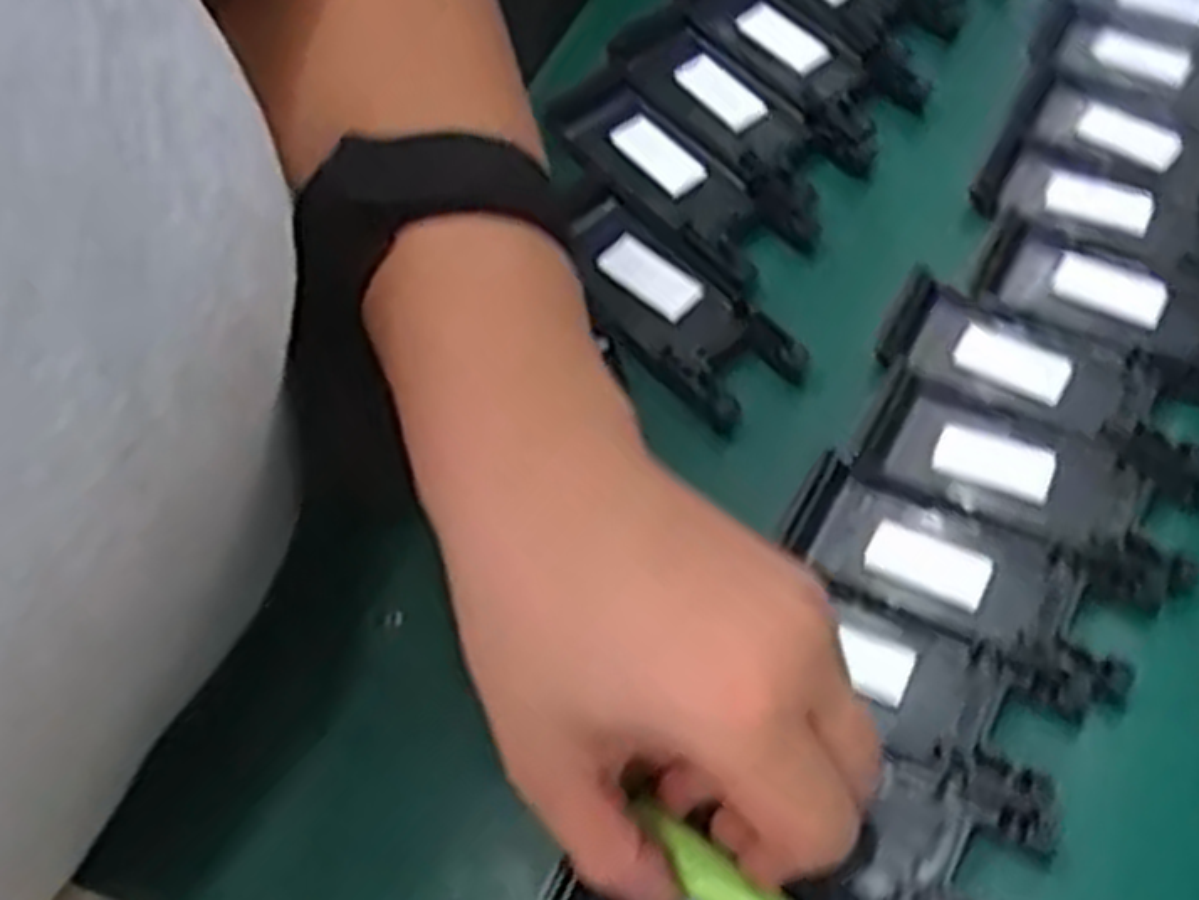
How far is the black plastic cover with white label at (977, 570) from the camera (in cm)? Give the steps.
Endpoints: (801, 489), (1133, 678)
Actual span ≈ 10.8 cm
Span in the image = sqrt((1133 - 801)^2 + (678 - 489)^2) = 382 px
Focal length ≈ 1330 px
Distance from the camera = focal length * actual span / span in the image = 1330 * 10.8 / 382 = 37.6 cm
